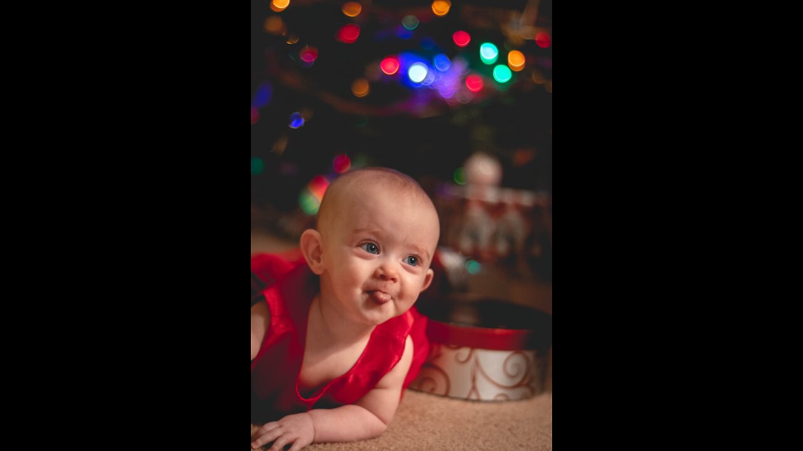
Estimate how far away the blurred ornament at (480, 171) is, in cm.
187.7
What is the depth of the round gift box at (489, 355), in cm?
110.2
